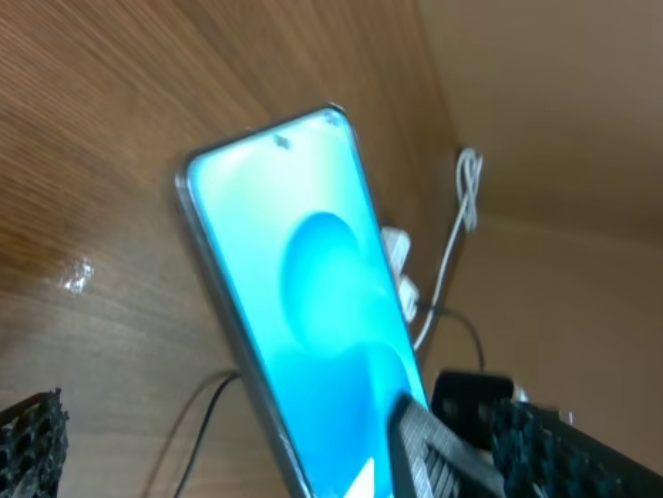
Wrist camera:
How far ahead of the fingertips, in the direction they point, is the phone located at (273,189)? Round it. 0.04 m
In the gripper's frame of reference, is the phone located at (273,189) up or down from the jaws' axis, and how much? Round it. 0.04 m up
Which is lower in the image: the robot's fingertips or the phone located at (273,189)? the robot's fingertips
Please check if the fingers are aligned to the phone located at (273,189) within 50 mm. yes
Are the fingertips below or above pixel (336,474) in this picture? above
